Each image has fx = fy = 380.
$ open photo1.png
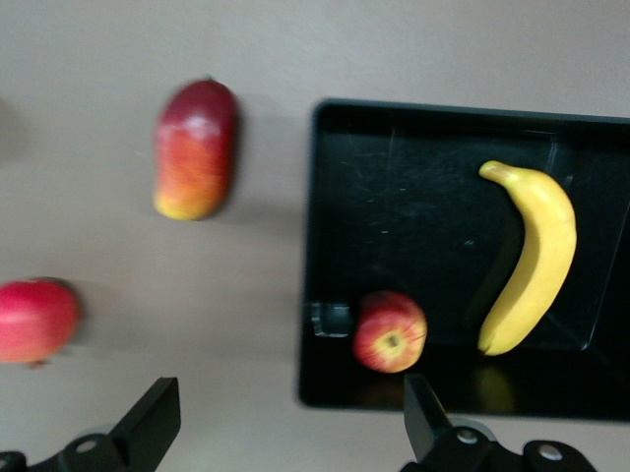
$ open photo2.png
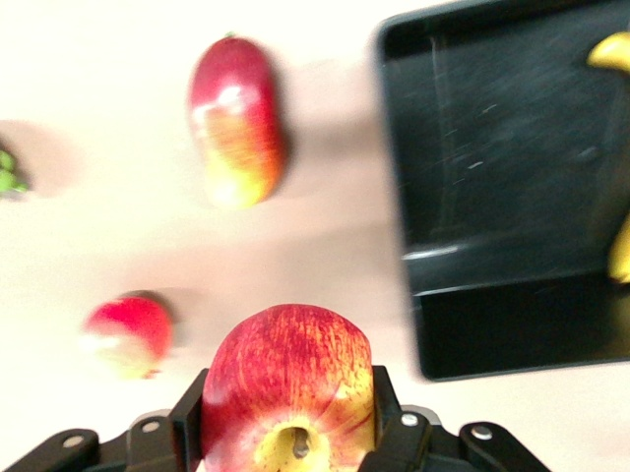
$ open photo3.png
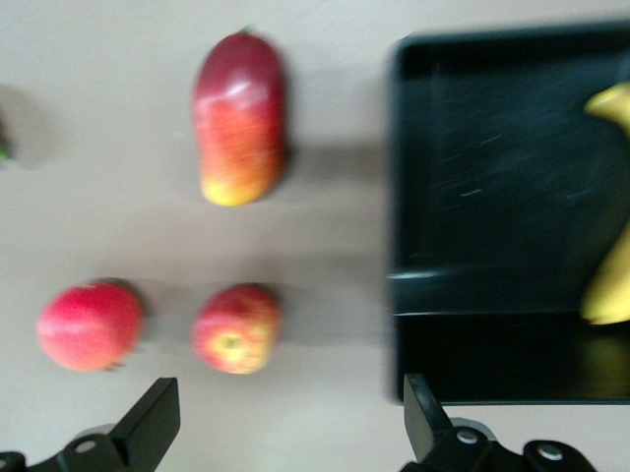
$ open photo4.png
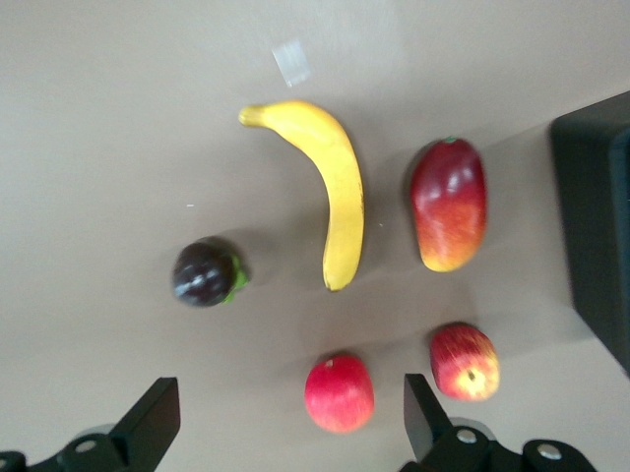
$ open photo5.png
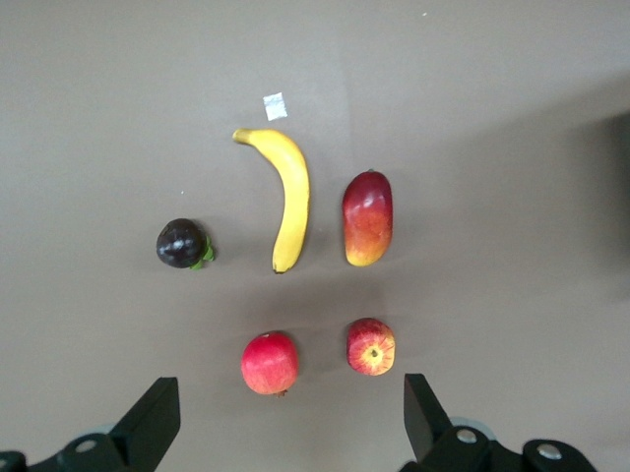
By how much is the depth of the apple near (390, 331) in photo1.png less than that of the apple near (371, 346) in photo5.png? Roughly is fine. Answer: 15 centimeters
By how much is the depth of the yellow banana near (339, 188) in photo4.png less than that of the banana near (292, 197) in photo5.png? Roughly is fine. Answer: 14 centimeters
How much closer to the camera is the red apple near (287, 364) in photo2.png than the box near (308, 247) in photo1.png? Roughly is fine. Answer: 16 centimeters
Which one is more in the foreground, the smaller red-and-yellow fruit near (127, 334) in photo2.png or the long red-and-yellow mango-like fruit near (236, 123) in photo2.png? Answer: the long red-and-yellow mango-like fruit
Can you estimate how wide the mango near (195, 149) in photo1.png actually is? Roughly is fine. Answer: 6 centimeters
